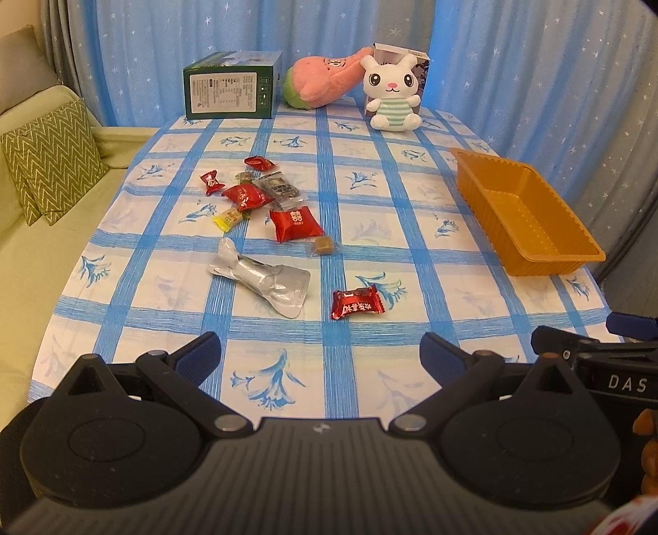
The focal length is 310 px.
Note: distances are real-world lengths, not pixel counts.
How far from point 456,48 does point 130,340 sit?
3.475 feet

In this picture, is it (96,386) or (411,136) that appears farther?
(411,136)

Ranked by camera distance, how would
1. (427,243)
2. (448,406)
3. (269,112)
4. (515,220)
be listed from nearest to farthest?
(448,406) → (427,243) → (515,220) → (269,112)

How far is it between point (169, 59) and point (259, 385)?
1.196 m

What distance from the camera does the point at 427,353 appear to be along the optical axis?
121mm

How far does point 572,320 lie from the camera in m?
0.324

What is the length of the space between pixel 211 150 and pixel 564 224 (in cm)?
65.1

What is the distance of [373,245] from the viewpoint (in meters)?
0.389

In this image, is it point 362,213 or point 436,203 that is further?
point 436,203

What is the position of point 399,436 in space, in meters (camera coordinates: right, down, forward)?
(0.017, 0.038, 0.056)

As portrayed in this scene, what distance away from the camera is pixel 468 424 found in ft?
0.179

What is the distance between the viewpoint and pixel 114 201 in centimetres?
38.7

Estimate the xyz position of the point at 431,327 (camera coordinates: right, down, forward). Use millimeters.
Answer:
(119, 72, 310)

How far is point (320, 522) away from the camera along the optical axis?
35 mm

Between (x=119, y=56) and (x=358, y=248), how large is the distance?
130.8cm

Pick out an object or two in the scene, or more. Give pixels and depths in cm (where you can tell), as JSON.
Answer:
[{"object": "red candy", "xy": [357, 303], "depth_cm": 30.8}, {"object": "white rabbit toy", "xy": [392, 92], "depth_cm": 58.2}, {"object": "orange tray", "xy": [530, 255]}, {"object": "silver pouch", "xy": [263, 280], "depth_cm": 30.9}, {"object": "zigzag cushion", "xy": [51, 160]}, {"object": "red square packet", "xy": [295, 224], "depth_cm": 36.4}]

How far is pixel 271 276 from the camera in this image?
31.1 cm

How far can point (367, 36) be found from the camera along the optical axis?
29.07 inches
